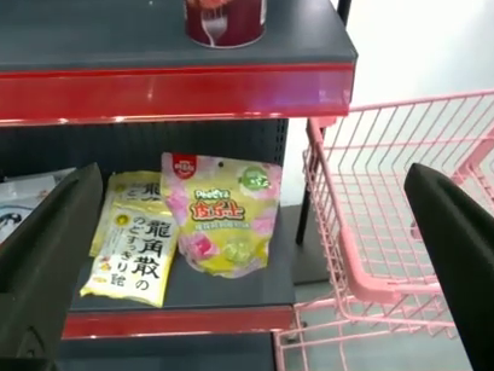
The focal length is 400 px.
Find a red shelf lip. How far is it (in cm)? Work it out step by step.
Position in the image: (6, 99)
Opposite edges: (94, 70), (95, 122)
Span in pixels = √((95 − 94)² + (122 − 70)²) = 52 px
Actual span ≈ 3.9 cm
Distance from the camera = focal length × actual span ÷ span in pixels = 400 × 3.9 ÷ 52 = 30.0 cm
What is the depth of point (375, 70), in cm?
209.9
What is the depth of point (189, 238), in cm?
59.9
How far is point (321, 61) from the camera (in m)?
0.298
